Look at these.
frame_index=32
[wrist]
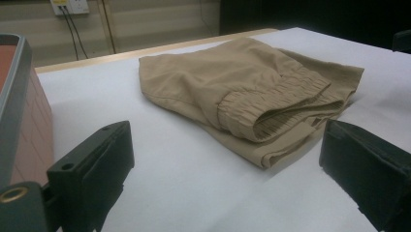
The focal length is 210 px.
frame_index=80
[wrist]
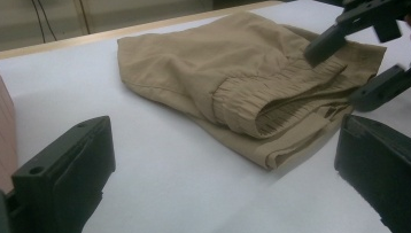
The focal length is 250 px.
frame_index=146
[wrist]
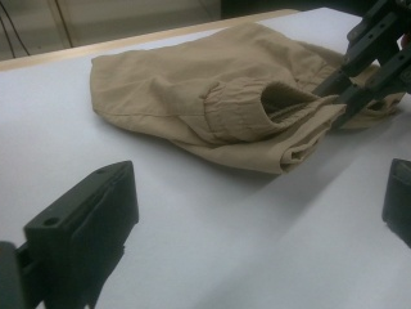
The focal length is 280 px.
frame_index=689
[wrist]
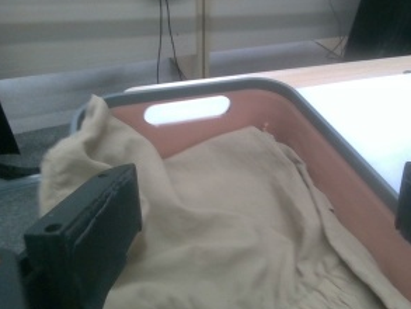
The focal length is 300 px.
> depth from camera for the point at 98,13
1250 mm
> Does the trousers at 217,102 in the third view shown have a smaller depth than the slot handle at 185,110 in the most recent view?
Yep
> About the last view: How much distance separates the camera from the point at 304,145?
269 mm
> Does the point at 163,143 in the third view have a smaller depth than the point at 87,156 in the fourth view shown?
Nope
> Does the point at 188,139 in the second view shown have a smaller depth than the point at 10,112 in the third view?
Yep
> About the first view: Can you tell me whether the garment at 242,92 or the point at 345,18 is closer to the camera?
The garment at 242,92
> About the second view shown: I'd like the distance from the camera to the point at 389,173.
71 mm
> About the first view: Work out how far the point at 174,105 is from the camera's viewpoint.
250 mm
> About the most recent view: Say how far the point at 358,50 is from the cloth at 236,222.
1636 mm
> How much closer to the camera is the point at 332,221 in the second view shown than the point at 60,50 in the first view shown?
1032 mm
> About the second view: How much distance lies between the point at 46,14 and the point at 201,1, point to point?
980 mm
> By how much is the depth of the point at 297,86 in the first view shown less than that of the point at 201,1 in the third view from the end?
1456 mm
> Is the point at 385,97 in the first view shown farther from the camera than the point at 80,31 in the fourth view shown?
Nope
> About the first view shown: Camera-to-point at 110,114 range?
255 mm
